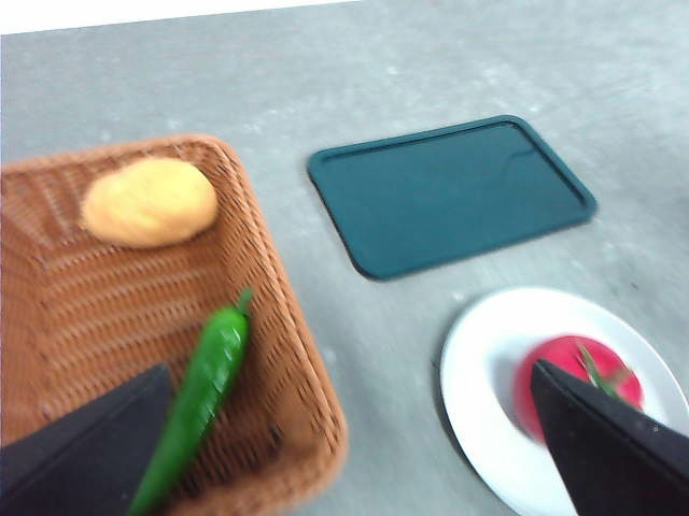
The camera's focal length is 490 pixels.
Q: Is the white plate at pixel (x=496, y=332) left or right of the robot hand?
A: right
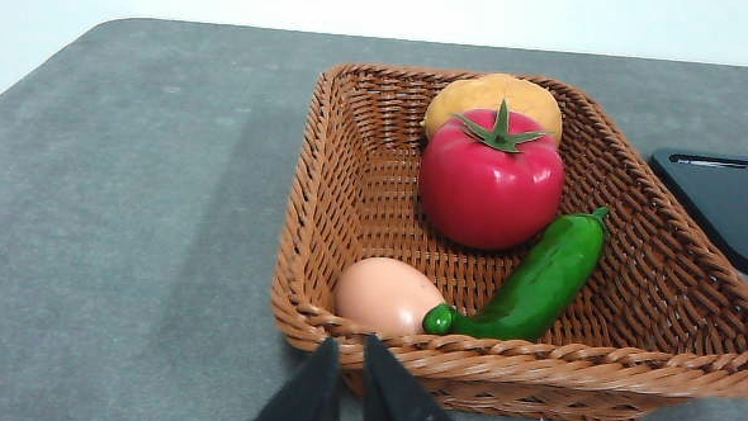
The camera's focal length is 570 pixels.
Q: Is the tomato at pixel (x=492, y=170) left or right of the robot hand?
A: right
